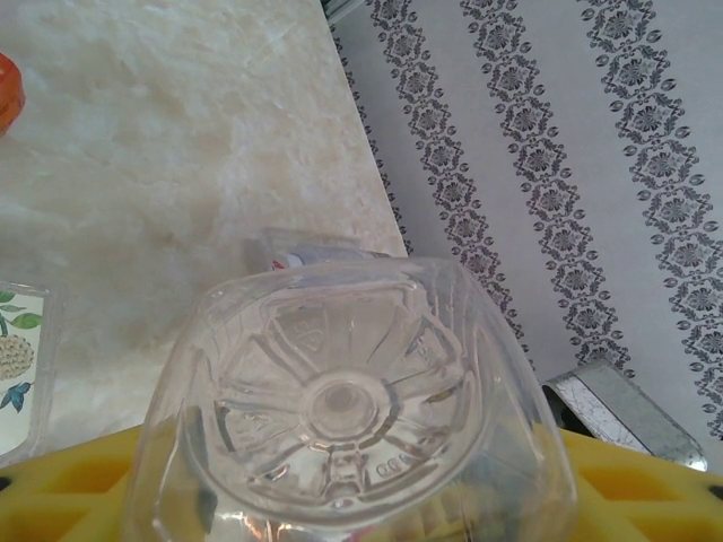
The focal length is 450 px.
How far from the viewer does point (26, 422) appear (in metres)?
0.21

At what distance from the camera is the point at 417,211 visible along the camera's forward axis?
736 mm

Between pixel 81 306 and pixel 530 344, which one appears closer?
pixel 81 306

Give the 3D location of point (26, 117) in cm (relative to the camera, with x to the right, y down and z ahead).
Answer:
(-22.3, -10.7, 29.9)

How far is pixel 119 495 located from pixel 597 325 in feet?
2.26

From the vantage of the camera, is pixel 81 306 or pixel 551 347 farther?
pixel 551 347

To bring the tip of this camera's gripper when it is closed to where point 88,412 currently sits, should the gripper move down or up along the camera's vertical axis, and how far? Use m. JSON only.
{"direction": "down", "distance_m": 0.055}

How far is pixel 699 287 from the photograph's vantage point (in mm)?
558

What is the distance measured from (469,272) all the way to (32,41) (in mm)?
585

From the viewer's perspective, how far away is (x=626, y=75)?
1.795 ft

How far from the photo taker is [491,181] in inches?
26.12

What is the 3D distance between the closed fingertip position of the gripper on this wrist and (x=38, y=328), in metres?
0.21

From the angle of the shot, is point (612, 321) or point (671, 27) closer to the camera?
point (671, 27)

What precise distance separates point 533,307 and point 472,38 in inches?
15.88

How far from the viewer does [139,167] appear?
0.36 meters

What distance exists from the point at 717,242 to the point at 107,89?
26.66 inches

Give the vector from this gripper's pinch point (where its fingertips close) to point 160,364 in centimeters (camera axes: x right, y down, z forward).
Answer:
(-14.6, 3.3, 24.0)

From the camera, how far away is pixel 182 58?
42.0 cm

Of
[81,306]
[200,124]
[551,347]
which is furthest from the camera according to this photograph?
[551,347]

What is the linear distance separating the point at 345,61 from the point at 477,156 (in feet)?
0.91

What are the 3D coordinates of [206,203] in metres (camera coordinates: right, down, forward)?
(-0.134, -0.064, 0.401)

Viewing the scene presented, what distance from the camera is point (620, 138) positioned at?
0.57 metres

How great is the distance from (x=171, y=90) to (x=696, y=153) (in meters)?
0.59

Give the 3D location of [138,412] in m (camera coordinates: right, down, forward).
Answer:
(-0.152, 0.097, 0.311)

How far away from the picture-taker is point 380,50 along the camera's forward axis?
0.70m

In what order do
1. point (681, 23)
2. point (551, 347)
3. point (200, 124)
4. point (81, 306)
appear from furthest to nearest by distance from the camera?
point (551, 347), point (681, 23), point (200, 124), point (81, 306)

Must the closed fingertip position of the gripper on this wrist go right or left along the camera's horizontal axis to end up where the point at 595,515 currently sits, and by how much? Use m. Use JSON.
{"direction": "right", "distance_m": 0.031}
